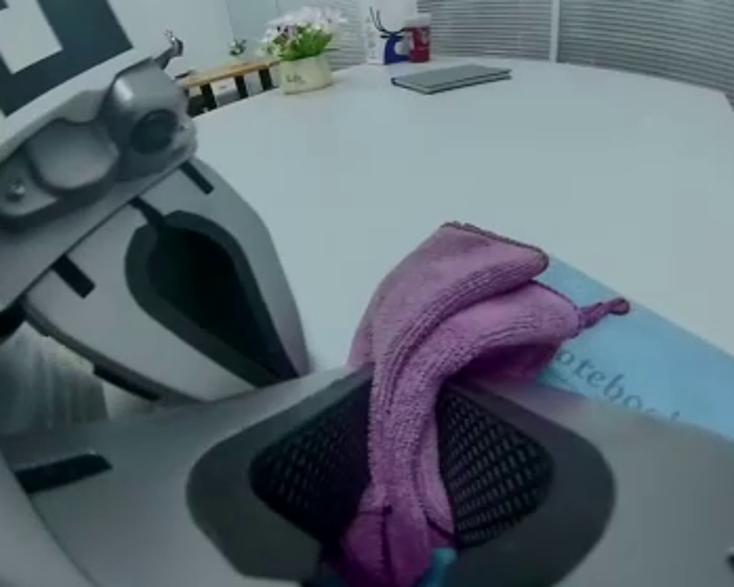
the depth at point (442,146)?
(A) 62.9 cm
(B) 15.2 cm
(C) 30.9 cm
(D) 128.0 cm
C
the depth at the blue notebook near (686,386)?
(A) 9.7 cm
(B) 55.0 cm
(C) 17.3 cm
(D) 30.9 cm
A
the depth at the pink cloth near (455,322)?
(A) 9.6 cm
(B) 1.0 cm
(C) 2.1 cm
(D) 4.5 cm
A
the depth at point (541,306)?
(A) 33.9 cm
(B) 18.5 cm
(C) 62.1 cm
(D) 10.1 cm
D
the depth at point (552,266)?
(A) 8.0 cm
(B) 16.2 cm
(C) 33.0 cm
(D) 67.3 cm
B
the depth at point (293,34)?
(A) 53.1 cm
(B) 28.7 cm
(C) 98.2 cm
A
